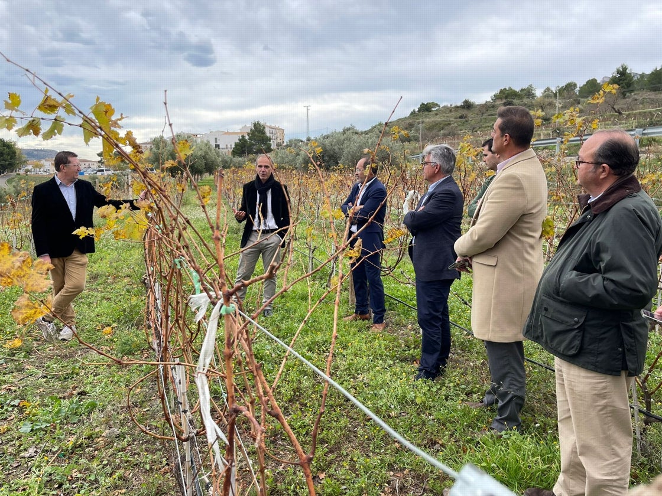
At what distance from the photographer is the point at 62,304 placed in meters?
4.46

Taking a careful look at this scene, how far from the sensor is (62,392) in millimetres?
3631

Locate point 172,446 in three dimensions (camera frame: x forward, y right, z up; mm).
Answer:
(2984, -1141, -1429)

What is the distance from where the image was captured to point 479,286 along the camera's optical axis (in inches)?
110

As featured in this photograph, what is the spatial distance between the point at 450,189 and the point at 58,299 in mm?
4103

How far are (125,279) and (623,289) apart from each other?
22.9 feet

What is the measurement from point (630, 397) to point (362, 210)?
2907 millimetres

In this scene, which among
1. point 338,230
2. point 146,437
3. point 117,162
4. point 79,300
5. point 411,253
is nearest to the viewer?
point 117,162

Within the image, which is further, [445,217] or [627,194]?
[445,217]

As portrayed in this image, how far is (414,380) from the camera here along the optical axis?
362 cm

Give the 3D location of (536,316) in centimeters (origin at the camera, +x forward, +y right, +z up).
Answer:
(218, 106, -35)

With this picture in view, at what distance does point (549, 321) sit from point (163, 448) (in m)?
2.66

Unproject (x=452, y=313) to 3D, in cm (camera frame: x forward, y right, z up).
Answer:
(515, 148, -81)

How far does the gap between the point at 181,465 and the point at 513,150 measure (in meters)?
2.81

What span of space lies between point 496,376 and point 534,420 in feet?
1.71

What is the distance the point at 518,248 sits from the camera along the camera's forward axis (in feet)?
8.72

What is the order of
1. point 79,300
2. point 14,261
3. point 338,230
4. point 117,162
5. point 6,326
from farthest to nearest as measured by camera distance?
point 338,230
point 79,300
point 6,326
point 117,162
point 14,261

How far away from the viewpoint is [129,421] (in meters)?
3.26

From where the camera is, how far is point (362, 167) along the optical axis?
4677 millimetres

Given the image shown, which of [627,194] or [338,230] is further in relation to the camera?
[338,230]

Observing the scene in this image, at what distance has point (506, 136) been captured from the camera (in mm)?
2623

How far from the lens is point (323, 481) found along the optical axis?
2.59m

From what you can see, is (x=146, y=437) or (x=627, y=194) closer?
(x=627, y=194)
